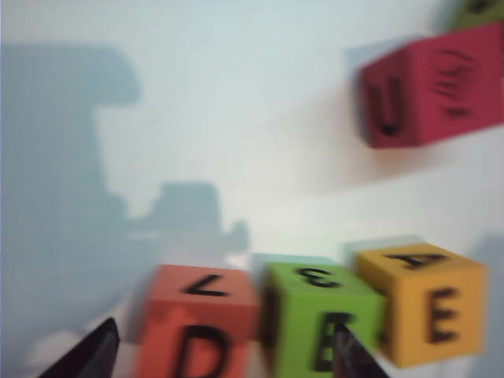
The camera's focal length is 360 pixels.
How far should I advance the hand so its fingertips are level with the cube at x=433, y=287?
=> about 7.3 centimetres
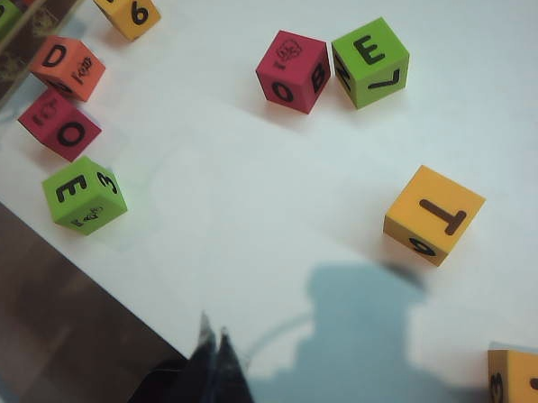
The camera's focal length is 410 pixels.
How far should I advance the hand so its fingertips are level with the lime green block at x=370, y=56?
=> about 31.1 centimetres
